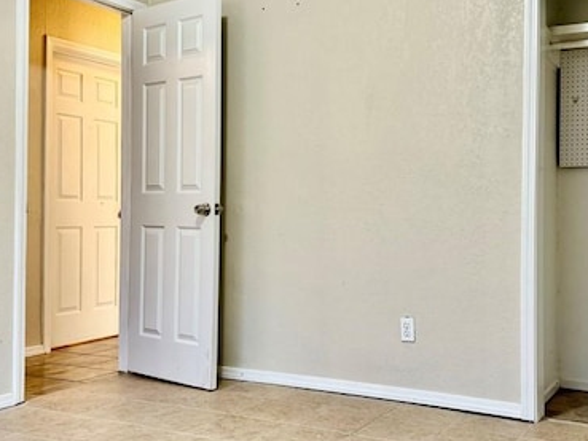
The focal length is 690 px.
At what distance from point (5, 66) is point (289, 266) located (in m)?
1.66

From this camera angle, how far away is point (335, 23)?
351 centimetres

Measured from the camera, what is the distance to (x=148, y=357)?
154 inches

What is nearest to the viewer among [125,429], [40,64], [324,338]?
[125,429]

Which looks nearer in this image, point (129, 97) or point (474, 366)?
point (474, 366)

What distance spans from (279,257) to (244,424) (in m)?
0.97

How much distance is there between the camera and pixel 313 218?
3.59m

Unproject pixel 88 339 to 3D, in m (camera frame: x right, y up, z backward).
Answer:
(-1.44, -0.84, -5.07)

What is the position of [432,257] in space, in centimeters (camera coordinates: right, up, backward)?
(66, -17, -325)

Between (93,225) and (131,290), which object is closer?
(131,290)

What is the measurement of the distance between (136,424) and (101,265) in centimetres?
225

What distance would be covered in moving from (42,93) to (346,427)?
9.99 feet

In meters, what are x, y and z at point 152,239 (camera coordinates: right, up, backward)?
(-0.78, -0.10, -3.92)

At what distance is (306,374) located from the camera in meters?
3.63

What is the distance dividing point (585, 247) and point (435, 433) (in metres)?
1.41

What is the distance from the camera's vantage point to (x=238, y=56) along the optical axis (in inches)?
151

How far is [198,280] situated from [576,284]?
200cm

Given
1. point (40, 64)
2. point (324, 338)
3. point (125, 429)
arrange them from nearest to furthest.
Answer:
point (125, 429), point (324, 338), point (40, 64)

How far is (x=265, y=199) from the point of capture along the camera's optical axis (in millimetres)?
3748

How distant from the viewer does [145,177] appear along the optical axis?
3963 millimetres

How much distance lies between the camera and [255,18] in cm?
377

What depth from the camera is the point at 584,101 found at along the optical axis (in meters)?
3.51

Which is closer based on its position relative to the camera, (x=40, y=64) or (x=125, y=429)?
(x=125, y=429)
